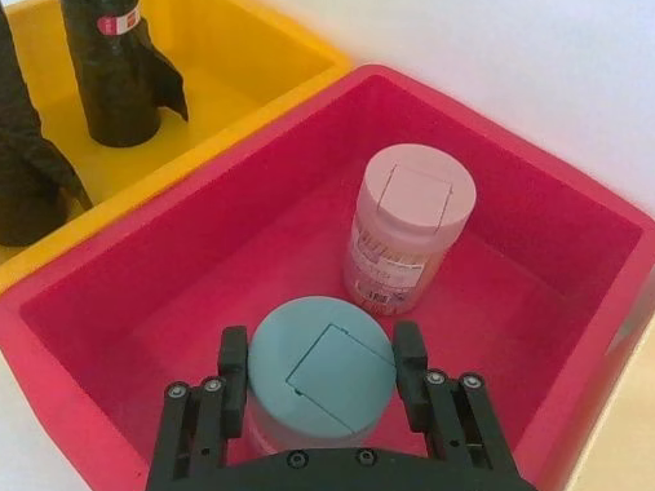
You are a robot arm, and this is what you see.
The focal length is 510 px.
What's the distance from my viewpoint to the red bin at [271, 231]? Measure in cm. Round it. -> 29 cm
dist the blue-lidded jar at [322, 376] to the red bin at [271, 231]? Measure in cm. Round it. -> 15 cm
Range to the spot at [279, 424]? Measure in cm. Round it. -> 15 cm
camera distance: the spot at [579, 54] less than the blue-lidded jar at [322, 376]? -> no
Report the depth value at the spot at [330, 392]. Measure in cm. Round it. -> 15 cm
